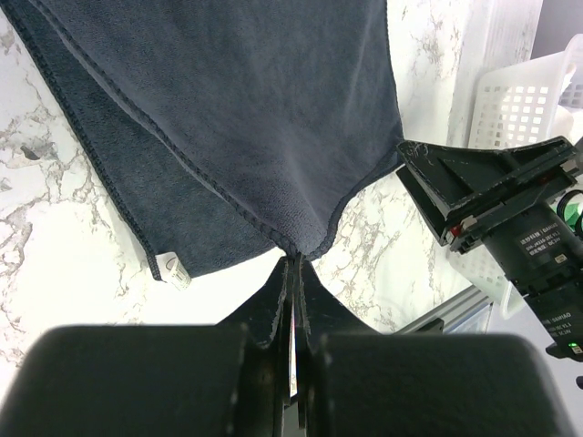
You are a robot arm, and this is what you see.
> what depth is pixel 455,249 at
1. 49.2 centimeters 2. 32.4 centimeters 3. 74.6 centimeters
2
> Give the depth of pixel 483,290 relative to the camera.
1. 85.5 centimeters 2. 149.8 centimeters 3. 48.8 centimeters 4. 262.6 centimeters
3
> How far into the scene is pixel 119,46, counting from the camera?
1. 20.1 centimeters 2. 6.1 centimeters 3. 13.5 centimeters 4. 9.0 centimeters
1
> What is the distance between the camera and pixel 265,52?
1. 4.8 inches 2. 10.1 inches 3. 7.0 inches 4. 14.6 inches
2
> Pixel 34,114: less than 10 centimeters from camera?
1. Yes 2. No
2
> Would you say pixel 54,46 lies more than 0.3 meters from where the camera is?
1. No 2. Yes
1
